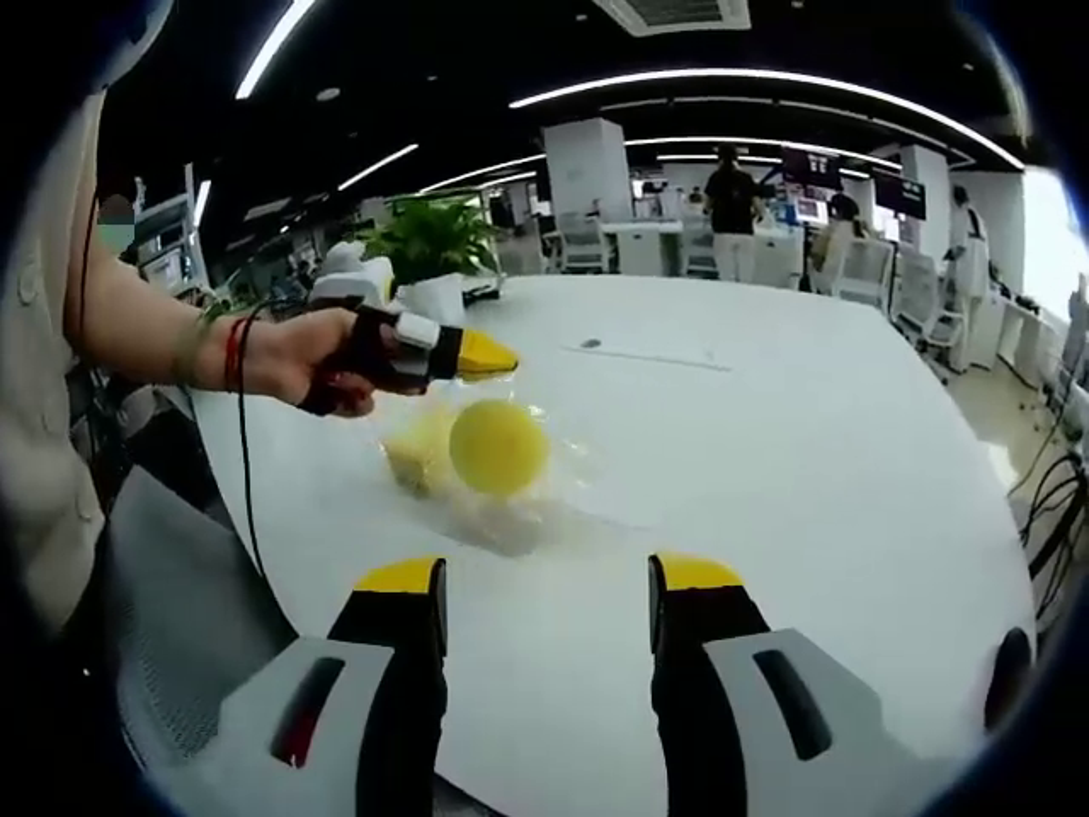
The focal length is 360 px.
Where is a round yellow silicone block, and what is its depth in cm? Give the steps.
Location: (497, 443)
Edges: (467, 407), (526, 486)
Apparent span = √((526 − 467)² + (486 − 407)²) = 99 px
True span ≈ 7.7 cm
Distance from the camera = focal length × true span / apparent span = 360 × 7.7 / 99 = 28.0 cm
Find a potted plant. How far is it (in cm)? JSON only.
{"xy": [436, 242], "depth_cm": 75.9}
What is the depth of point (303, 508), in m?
0.349
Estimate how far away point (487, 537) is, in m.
0.299
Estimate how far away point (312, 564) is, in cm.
27.5
